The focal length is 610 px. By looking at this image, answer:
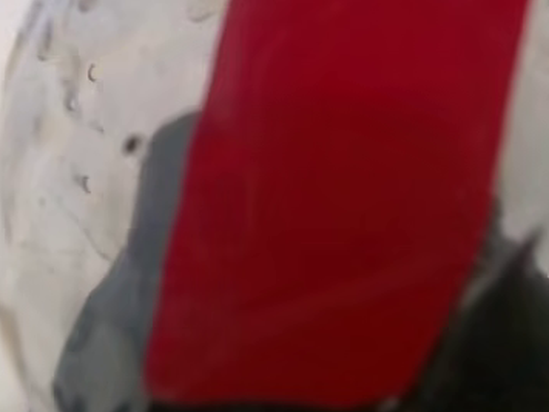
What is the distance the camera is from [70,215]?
0.523 ft

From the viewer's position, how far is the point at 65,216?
0.527ft

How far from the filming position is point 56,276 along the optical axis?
0.148m

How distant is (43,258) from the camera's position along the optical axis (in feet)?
0.513

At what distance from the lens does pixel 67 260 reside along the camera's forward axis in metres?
0.149

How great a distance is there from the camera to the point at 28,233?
0.544 feet
